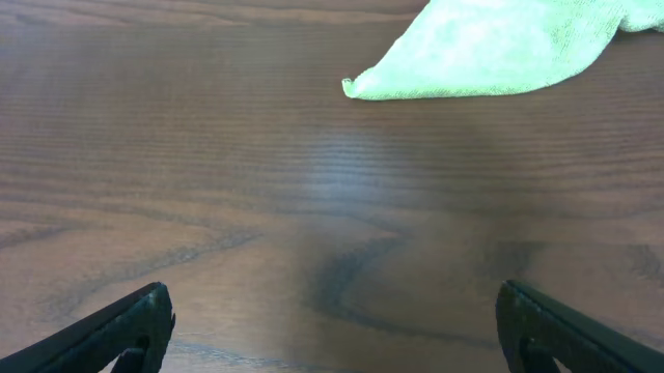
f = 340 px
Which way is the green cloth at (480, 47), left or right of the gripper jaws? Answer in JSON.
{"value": "right"}
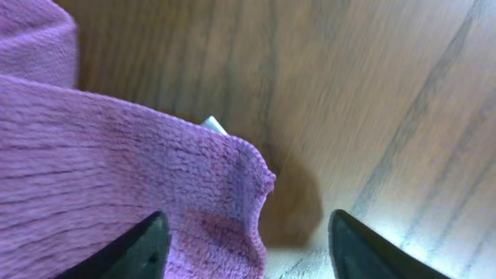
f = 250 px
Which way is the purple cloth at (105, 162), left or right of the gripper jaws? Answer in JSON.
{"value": "left"}
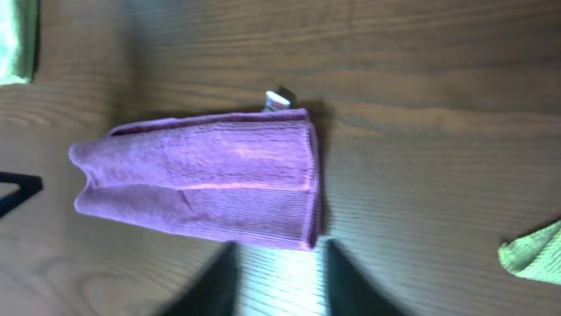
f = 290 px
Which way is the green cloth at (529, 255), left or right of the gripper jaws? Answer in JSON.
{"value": "right"}
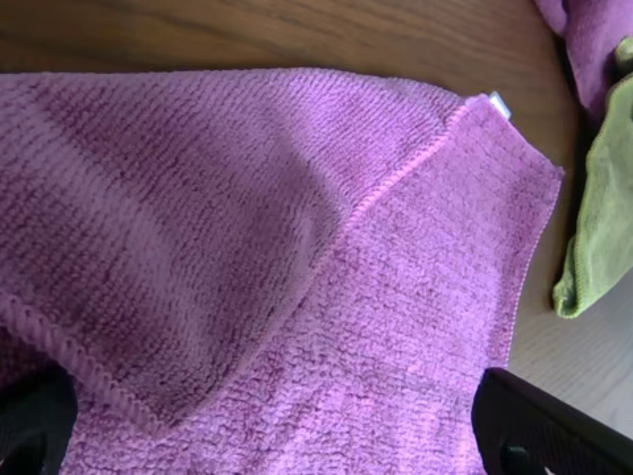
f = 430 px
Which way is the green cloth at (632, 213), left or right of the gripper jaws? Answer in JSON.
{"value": "right"}
